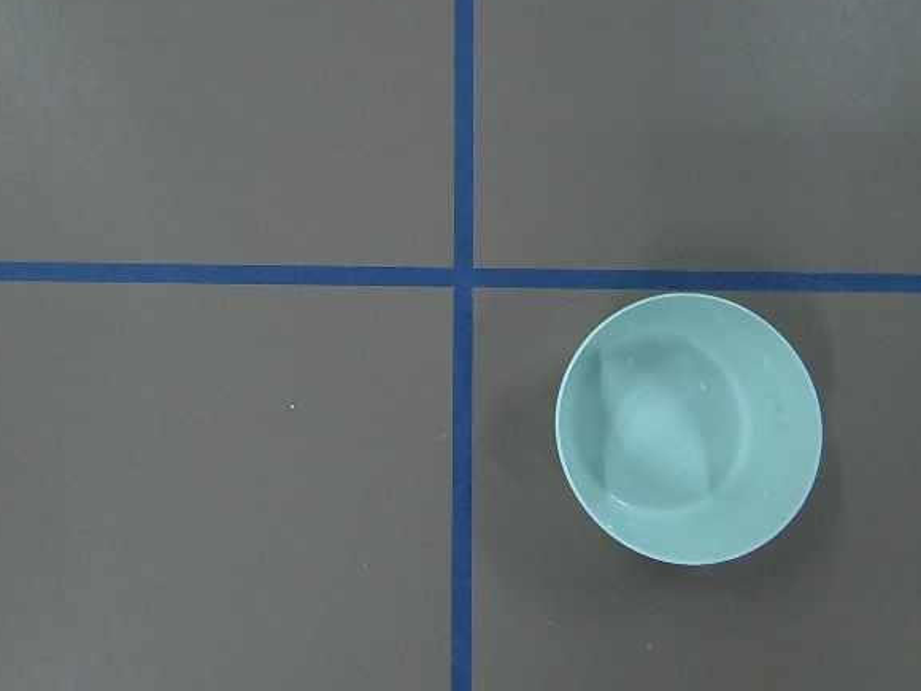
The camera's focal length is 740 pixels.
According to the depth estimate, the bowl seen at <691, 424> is 374mm from the camera.
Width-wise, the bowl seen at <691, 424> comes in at 120mm.
